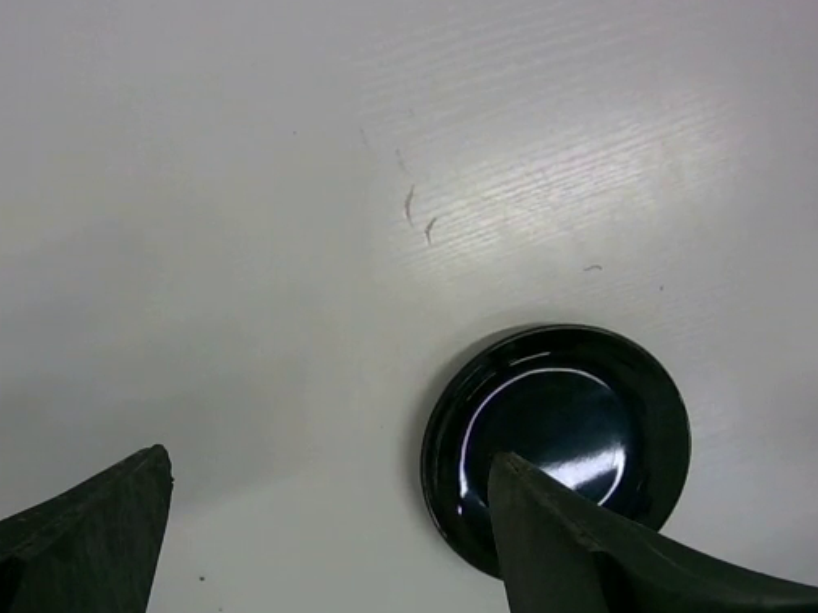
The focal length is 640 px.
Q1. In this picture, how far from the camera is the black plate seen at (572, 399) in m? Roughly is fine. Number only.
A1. 0.35

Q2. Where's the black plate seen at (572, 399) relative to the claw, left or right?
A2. right

